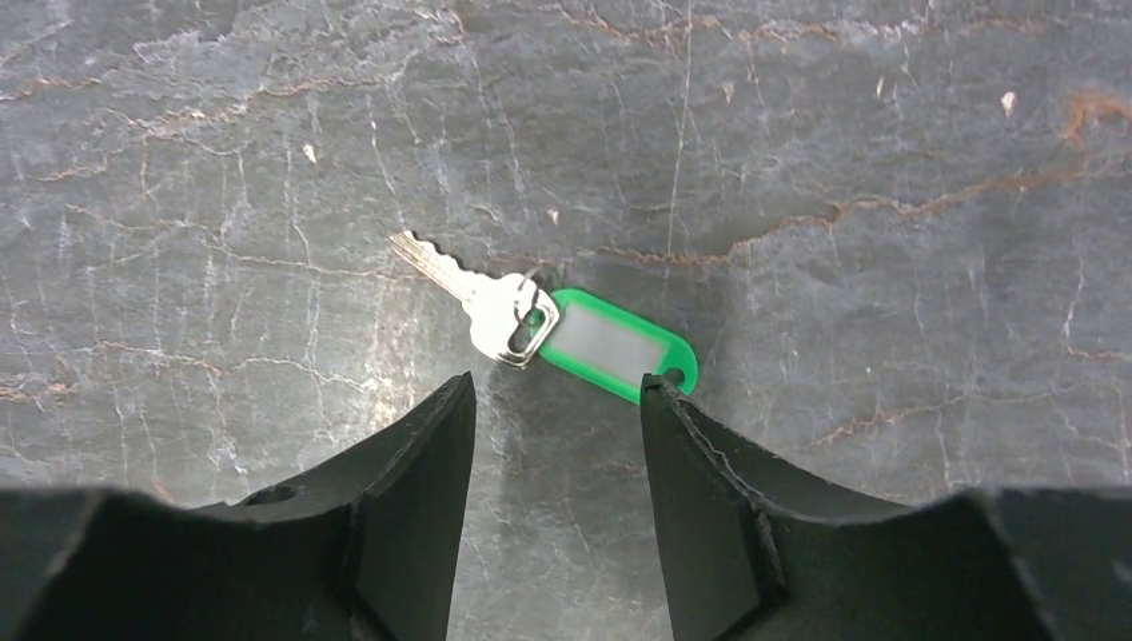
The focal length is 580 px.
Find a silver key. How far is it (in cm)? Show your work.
Location: (497, 299)
Edges: (392, 236), (543, 342)
Size in pixels = √((543 − 392)² + (342 − 236)²) = 184 px
True size ≈ 5.3 cm
Depth = focal length × true size / size in pixels = 580 × 5.3 / 184 = 16.7 cm
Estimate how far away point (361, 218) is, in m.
0.165
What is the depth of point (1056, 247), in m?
0.152
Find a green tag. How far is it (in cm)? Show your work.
Location: (606, 346)
Edges: (559, 323), (693, 386)
Size in pixels = √((693 − 559)² + (386 − 323)²) = 148 px
True size ≈ 4.1 cm
Depth = focal length × true size / size in pixels = 580 × 4.1 / 148 = 16.1 cm
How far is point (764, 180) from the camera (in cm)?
15.6
